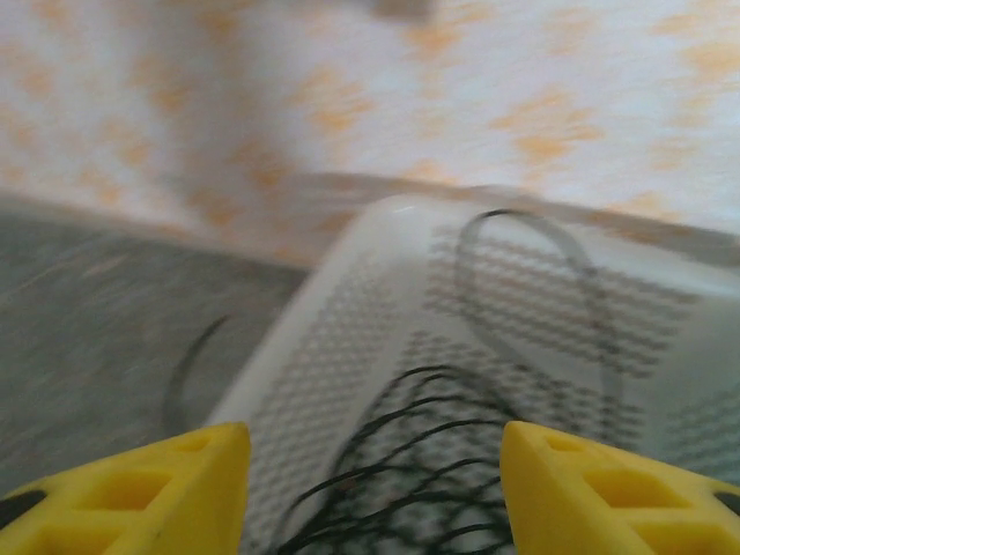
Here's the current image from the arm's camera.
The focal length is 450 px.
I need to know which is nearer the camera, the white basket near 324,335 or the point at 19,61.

the white basket near 324,335

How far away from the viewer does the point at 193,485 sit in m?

roughly 0.067m

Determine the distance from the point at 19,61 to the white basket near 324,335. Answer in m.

roughly 0.355m

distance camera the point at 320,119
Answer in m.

roughly 0.319m

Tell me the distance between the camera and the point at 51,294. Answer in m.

roughly 0.431m

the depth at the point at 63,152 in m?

roughly 0.450m

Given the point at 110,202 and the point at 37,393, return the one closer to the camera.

the point at 37,393

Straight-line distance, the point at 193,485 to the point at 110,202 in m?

roughly 0.511m

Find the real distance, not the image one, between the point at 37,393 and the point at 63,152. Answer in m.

roughly 0.240m

